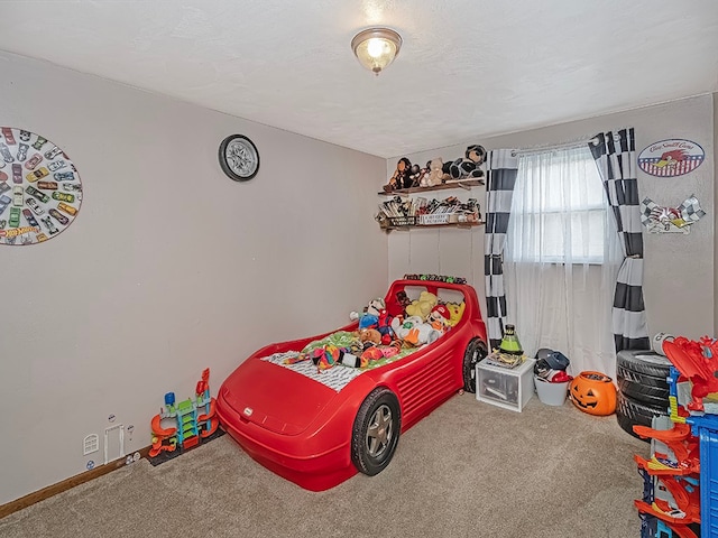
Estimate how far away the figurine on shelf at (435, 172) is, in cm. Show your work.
Opposite edges: (422, 175), (450, 175)
Real span ≈ 27.8 cm
Span in pixels = 450 − 422 = 28 px
Focal length ≈ 370 px
Distance from the camera = focal length × real span ÷ span in pixels = 370 × 27.8 ÷ 28 = 367.4 cm
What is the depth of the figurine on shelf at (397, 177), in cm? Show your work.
Opposite edges: (407, 158), (388, 192)
Real span ≈ 41.8 cm
Span in pixels = √((407 − 388)² + (192 − 158)²) = 39 px
Distance from the camera = focal length × real span ÷ span in pixels = 370 × 41.8 ÷ 39 = 396.6 cm
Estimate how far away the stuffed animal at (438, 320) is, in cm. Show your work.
Opposite edges: (441, 304), (441, 332)
Real span ≈ 26.1 cm
Span in pixels = 332 − 304 = 28 px
Distance from the camera = focal length × real span ÷ span in pixels = 370 × 26.1 ÷ 28 = 344.9 cm
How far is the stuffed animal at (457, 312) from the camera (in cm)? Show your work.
Opposite edges: (452, 303), (452, 327)
Real span ≈ 23.0 cm
Span in pixels = 327 − 303 = 24 px
Distance from the camera = focal length × real span ÷ span in pixels = 370 × 23.0 ÷ 24 = 354.6 cm
